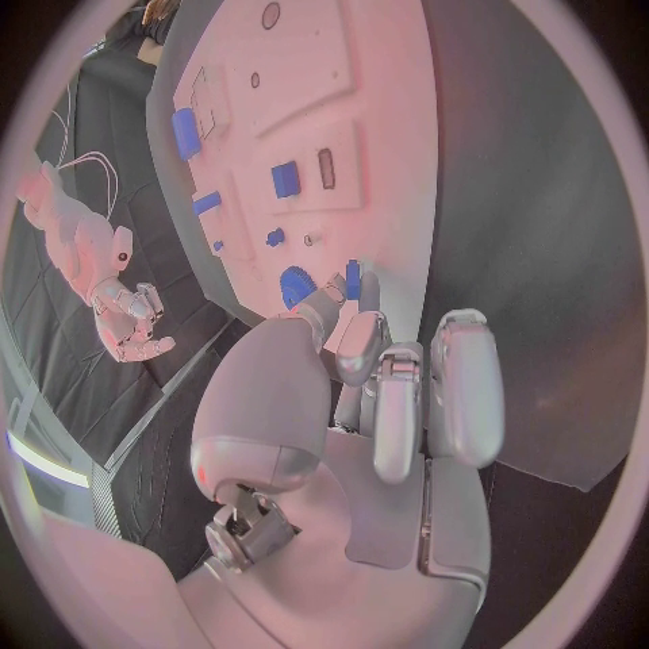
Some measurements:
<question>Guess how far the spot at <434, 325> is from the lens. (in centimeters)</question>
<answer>The distance from the camera to the spot at <434, 325> is 14.5 cm.</answer>
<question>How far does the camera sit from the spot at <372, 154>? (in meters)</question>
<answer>The spot at <372, 154> appears at a camera distance of 0.101 m.</answer>
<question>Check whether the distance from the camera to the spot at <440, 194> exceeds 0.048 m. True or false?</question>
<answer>true</answer>
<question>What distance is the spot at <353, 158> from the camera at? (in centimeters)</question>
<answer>The distance from the camera to the spot at <353, 158> is 10.3 cm.</answer>
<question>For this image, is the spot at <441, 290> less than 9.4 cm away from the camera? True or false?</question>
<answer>false</answer>
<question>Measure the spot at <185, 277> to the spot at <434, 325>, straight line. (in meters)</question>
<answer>Straight-line distance, the spot at <185, 277> to the spot at <434, 325>: 1.326 m.</answer>
